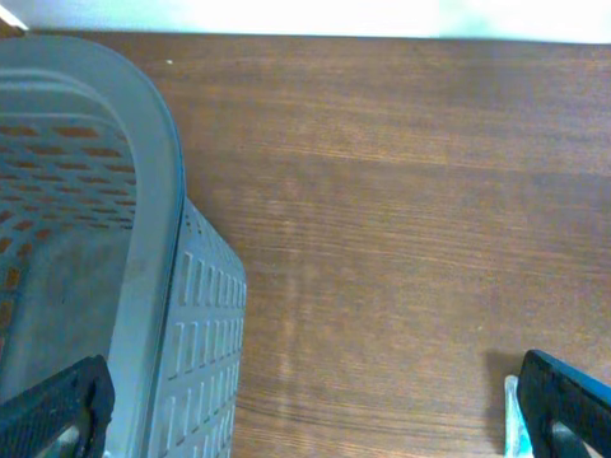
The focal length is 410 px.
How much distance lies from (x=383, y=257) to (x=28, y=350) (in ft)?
1.232

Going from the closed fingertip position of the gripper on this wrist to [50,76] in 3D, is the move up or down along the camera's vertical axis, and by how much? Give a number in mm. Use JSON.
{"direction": "up", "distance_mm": 98}

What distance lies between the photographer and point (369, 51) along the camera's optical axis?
0.473 m

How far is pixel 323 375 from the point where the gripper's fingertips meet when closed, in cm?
32.7

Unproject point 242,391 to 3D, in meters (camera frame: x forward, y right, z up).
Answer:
(0.410, -0.062, -0.161)

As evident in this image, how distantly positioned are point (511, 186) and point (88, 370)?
42.4 centimetres

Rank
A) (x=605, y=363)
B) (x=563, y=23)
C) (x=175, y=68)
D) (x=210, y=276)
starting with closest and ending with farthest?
(x=210, y=276), (x=605, y=363), (x=563, y=23), (x=175, y=68)

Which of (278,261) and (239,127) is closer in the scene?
(278,261)

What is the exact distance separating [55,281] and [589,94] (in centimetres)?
60.0

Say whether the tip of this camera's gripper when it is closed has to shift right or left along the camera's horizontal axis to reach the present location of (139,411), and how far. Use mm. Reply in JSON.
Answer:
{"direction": "left", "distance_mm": 59}

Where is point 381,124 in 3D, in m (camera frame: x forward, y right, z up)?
(0.452, 0.084, 0.115)

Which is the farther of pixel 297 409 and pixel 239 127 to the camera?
pixel 239 127

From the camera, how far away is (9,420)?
68 mm

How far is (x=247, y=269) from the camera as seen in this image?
0.436 m

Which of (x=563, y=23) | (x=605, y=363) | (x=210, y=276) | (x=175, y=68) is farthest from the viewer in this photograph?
(x=175, y=68)

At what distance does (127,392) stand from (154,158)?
8.5cm

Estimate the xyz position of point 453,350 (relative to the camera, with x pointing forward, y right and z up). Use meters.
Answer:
(0.391, 0.142, -0.117)

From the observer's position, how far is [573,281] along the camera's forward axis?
389 millimetres

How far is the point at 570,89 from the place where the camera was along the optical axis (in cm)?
42.9

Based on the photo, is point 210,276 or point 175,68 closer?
point 210,276

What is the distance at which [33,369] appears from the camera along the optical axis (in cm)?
42.4

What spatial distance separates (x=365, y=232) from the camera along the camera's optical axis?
0.428m

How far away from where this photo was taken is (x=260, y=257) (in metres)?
0.438

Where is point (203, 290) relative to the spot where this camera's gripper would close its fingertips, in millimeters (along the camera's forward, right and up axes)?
(155, -63, -3)

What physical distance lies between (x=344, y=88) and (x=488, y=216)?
0.211m

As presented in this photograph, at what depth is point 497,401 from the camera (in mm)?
376

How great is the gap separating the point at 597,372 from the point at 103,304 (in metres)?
0.485
